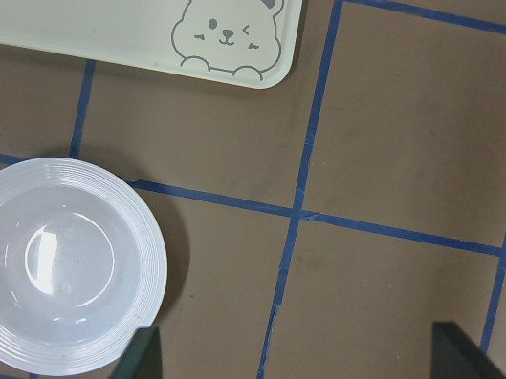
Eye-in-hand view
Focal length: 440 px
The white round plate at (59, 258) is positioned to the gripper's left.
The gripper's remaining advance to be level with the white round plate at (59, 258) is 31.0cm.
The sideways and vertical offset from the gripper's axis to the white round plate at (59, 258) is 22.8cm left and 6.0cm down.
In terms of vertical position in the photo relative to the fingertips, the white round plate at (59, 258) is further up.
